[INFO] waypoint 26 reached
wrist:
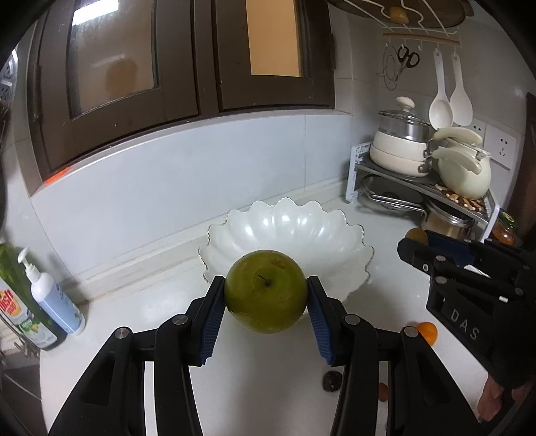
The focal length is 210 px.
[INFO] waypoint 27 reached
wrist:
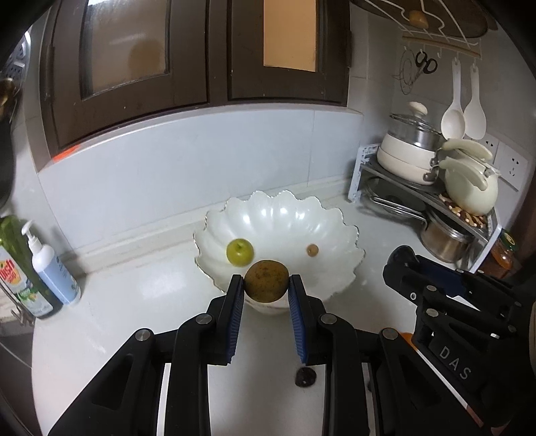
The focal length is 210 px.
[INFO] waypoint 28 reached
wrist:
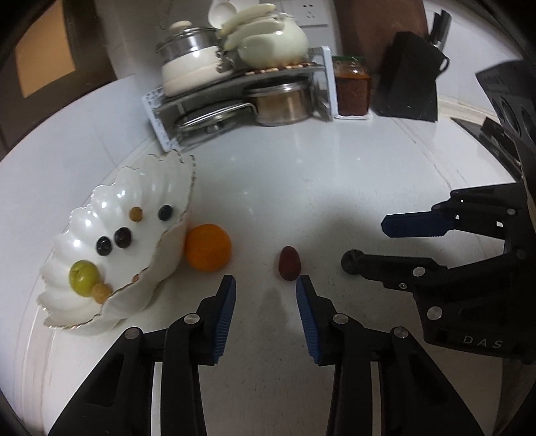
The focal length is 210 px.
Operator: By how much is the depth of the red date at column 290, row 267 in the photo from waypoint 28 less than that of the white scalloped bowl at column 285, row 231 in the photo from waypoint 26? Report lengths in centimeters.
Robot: 27.1
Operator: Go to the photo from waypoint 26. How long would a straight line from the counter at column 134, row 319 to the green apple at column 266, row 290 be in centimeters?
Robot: 32.6
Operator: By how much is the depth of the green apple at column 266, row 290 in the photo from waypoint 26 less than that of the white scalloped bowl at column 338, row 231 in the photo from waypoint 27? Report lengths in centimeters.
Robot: 28.7
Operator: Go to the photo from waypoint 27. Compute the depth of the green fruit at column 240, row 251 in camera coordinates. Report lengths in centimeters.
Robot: 33.7
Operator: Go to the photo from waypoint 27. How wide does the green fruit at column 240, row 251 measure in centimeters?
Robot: 4.8
